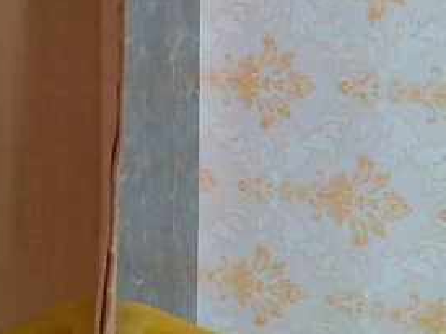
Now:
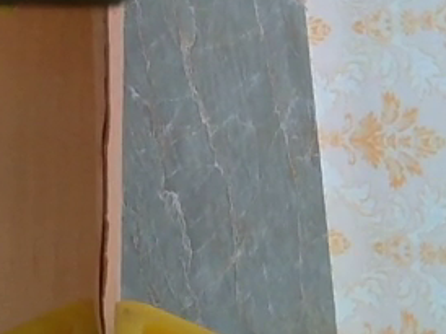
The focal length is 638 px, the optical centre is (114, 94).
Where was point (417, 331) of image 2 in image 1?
[268, 263]
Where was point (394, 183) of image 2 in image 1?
[264, 124]
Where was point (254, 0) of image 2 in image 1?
out of view
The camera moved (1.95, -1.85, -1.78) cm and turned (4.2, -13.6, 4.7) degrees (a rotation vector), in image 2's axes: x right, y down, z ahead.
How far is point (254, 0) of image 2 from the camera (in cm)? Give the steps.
Match in image 1: out of view, so can't triangulate
Depth ≈ 34.0 cm
